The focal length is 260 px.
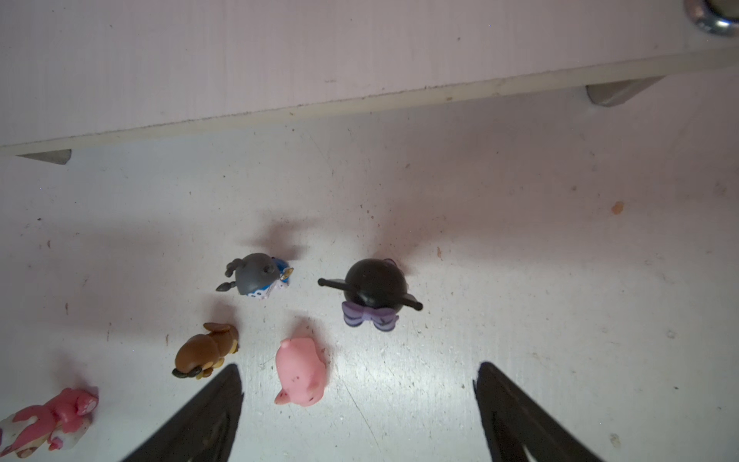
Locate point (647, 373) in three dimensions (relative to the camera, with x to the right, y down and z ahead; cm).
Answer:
(17.3, 8.3, 17.1)

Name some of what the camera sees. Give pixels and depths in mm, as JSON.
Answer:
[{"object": "pink bear", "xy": [52, 420], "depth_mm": 212}]

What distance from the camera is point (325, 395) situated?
205mm

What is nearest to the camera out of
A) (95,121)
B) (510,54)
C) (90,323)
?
(510,54)

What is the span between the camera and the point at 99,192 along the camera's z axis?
0.238 meters

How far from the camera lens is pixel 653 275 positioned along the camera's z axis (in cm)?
17.0

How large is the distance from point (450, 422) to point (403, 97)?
20.5 cm

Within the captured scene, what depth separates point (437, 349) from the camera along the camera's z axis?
19.1 centimetres

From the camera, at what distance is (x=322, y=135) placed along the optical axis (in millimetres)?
203

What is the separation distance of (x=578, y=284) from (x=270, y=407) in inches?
9.64

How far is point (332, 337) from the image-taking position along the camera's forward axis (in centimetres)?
20.3

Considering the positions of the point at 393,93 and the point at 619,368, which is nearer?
the point at 393,93

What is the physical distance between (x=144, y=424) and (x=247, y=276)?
0.202 m

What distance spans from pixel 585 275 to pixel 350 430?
0.197m

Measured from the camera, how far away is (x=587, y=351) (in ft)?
0.578

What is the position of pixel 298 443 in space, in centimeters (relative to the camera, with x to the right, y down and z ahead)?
(-5.8, 16.2, 20.9)

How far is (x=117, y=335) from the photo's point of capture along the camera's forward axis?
0.777ft
